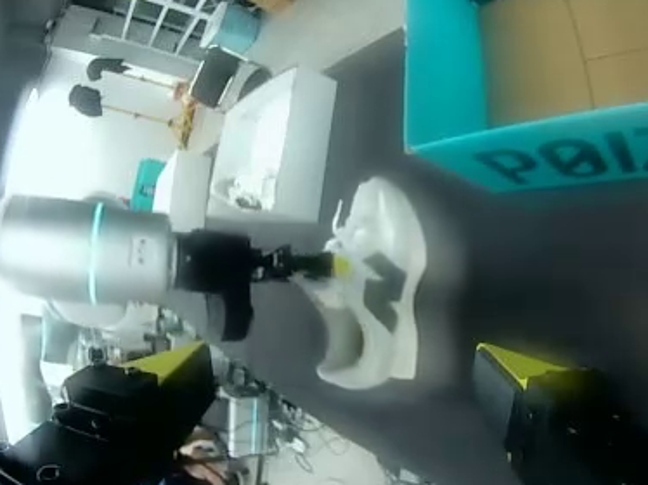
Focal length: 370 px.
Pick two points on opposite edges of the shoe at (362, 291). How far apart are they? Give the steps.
Real size ≈ 28.2 cm
Edges: (353, 389), (373, 178)
Size in the image = √((373 − 353)² + (389 − 178)²) = 212 px
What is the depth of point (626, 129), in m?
0.191
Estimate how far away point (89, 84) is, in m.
3.710
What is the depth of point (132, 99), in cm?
403.7
